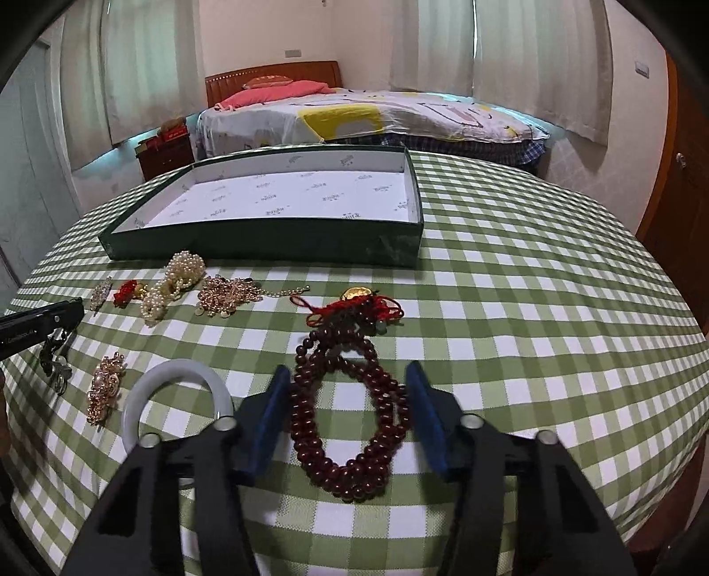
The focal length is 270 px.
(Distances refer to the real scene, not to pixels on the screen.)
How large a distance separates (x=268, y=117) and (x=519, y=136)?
1107 millimetres

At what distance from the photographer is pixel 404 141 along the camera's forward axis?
0.64 m

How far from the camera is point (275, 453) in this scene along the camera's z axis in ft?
0.33

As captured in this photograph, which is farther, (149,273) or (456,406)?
(149,273)

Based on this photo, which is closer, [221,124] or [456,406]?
[456,406]

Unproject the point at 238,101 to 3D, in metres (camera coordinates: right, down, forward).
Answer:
(-0.829, -1.549, 1.519)

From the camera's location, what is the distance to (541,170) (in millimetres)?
1160

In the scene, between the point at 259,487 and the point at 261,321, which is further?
the point at 261,321

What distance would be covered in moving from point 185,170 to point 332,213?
0.924 ft

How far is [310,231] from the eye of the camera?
0.575ft

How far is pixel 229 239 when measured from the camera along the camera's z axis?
186 millimetres

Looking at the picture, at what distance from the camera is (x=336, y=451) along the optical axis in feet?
0.34

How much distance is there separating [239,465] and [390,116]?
0.76m

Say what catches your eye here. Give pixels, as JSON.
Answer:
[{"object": "gold chain", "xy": [225, 294]}, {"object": "pale bangle", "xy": [177, 370]}]

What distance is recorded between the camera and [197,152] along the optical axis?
1.79 metres

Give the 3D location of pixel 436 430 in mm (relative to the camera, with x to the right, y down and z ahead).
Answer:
(28, 39, 74)

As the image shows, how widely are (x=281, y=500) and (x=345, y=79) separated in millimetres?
3138

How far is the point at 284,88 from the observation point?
5.318 feet
